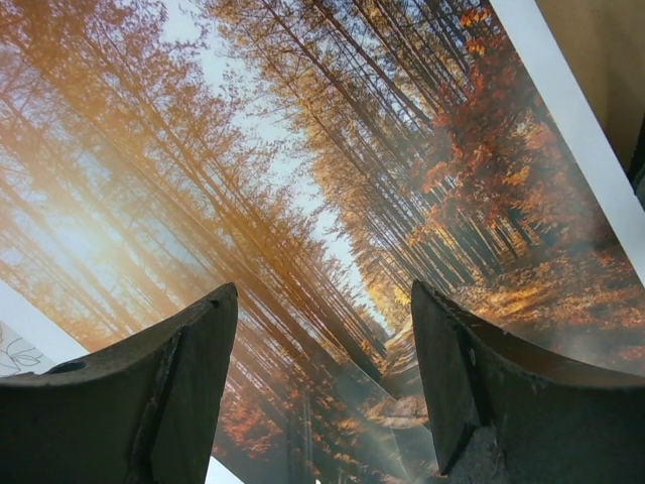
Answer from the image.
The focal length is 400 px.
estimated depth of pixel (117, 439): 2.6 inches
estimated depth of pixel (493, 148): 8.7 inches
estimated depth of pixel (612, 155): 9.2 inches
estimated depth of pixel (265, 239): 7.8 inches
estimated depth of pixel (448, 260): 9.0 inches
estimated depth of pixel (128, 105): 6.8 inches
